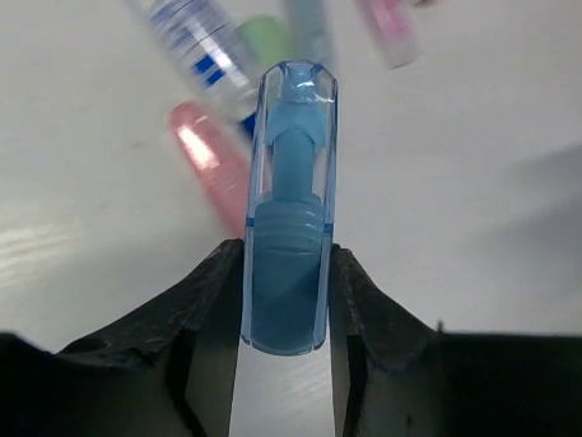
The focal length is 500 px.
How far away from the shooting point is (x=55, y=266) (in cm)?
23.0

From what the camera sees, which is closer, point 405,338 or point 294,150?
point 405,338

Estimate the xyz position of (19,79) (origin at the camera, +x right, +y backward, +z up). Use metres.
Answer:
(-0.125, -0.231, 0.064)

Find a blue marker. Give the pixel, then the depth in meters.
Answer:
[291,182], 0.135 meters

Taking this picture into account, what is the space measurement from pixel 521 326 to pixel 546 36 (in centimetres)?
23.0

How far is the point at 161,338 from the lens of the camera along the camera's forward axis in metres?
0.08

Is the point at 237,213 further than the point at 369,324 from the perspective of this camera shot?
Yes

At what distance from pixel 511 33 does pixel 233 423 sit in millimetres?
334

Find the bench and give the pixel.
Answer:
[560, 147]

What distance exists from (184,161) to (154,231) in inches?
1.53

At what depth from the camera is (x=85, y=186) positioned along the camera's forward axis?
0.24 metres

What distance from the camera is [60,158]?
23.5 centimetres

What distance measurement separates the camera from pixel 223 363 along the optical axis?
4.51 inches

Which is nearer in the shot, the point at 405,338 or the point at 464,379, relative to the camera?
the point at 464,379

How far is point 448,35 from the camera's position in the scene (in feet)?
1.13

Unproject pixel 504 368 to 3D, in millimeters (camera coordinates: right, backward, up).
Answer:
(14, -32, -10)

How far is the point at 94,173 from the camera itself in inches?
9.48

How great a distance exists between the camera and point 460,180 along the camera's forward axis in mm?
335

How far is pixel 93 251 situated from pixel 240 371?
0.10m
